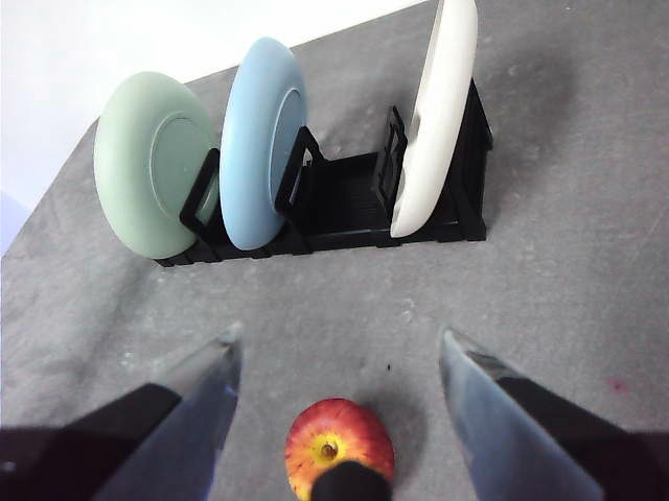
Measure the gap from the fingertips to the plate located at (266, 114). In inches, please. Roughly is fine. The plate located at (266, 114) is 11 in away.
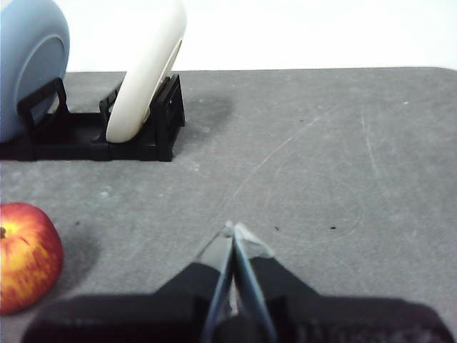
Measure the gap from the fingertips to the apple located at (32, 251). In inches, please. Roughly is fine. The apple located at (32, 251) is 7 in away.
